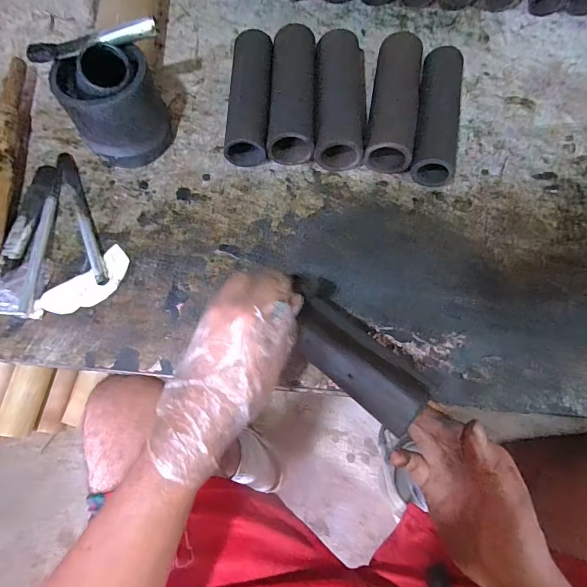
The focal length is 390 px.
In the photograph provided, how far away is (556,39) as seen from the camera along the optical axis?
0.556 m

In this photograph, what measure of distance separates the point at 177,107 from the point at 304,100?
0.178m

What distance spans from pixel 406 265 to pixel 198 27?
461 millimetres

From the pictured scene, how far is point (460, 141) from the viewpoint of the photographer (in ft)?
1.687

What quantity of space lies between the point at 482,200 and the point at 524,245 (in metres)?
0.075

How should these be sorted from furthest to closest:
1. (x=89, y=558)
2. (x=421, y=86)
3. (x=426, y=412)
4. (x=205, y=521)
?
(x=421, y=86) → (x=205, y=521) → (x=426, y=412) → (x=89, y=558)

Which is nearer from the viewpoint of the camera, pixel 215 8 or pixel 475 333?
pixel 475 333

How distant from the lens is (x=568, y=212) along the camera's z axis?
0.484 m

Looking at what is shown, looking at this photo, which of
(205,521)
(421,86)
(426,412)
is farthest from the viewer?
(421,86)

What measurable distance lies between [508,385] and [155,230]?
43.6 centimetres

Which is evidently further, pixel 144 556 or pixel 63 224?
pixel 63 224

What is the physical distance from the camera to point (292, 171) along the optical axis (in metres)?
0.499

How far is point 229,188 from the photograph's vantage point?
0.491 meters

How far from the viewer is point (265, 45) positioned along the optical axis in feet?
1.702

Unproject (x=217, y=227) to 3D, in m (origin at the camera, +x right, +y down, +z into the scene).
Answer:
(-0.092, -0.080, 0.473)

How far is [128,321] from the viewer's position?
43.5cm

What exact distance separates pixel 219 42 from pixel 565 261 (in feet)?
1.798

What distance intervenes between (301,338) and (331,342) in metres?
0.032

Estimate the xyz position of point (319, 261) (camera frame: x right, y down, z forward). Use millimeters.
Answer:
(30, -38, 461)

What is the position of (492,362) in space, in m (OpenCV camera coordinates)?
(0.219, 0.076, 0.429)

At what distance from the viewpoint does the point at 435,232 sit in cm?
47.4

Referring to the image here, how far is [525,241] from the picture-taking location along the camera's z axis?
47.1 centimetres

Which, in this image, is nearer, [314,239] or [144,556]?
[144,556]
